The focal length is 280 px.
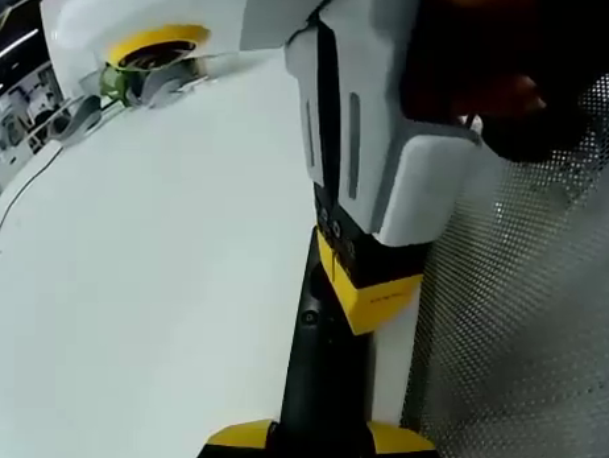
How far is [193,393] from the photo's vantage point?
12.2cm

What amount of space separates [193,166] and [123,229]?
0.095m

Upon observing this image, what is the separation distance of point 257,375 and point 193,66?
0.656 metres

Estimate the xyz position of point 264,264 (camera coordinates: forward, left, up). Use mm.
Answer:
(178, 26, -23)

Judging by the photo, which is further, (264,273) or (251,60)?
(251,60)

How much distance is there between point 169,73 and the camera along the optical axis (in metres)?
0.451

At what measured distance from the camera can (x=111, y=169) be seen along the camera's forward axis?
313 millimetres

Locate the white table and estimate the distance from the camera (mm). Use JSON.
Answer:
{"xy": [123, 314], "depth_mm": 159}

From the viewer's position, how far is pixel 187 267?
18.2cm

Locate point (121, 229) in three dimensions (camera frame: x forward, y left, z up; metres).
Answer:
(0.221, 0.170, 0.008)

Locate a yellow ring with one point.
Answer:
(156, 48)

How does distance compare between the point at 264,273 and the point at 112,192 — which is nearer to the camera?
the point at 264,273

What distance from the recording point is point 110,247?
0.207 meters

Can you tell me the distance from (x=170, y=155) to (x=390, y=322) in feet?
0.982

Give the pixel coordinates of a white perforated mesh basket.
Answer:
[572,339]

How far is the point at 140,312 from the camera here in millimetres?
160

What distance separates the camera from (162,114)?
423 millimetres

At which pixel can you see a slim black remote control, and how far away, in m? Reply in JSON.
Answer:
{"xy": [310, 387], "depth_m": 0.108}

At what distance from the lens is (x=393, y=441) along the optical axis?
0.070m

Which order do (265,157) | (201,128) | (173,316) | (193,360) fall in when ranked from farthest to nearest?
(201,128) → (265,157) → (173,316) → (193,360)

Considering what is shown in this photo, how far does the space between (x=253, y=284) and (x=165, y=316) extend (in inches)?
2.46
